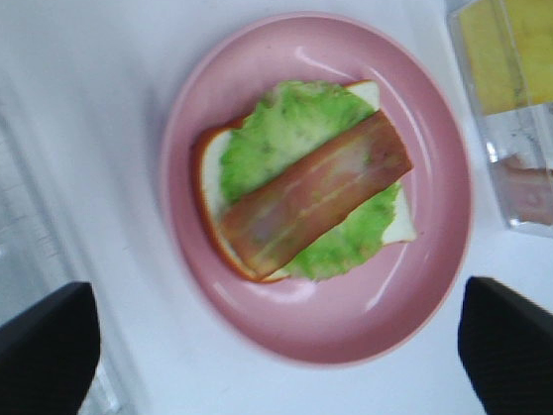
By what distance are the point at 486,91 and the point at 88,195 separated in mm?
281

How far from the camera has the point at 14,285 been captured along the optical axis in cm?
24.7

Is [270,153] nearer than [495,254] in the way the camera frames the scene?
Yes

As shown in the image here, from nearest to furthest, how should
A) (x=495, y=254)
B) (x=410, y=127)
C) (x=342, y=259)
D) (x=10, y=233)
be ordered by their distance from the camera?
1. (x=10, y=233)
2. (x=342, y=259)
3. (x=410, y=127)
4. (x=495, y=254)

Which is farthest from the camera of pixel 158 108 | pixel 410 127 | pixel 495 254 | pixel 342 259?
pixel 495 254

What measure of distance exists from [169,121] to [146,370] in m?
0.138

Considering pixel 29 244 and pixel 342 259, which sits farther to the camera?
pixel 342 259

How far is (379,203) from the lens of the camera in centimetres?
30.3

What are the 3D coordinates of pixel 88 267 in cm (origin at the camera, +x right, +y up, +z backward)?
(-9.9, -3.2, -26.1)

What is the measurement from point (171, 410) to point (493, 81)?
30.1 centimetres

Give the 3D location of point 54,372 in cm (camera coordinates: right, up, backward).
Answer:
(-4.4, -3.3, -10.0)

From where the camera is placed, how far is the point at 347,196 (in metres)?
0.288

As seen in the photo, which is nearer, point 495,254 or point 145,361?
point 145,361

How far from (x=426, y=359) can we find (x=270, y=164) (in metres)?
0.191

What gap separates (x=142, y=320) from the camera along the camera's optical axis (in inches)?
10.78

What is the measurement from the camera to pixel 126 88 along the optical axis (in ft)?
0.870

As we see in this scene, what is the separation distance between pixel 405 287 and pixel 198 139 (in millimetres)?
170

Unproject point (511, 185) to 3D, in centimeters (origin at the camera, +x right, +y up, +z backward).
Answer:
(17.8, 1.7, -37.1)

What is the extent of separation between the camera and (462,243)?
12.90 inches

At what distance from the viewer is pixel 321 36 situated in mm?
292

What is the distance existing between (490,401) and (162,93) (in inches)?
8.83

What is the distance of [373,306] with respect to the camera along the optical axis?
32.5 cm

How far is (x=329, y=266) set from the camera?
289 mm
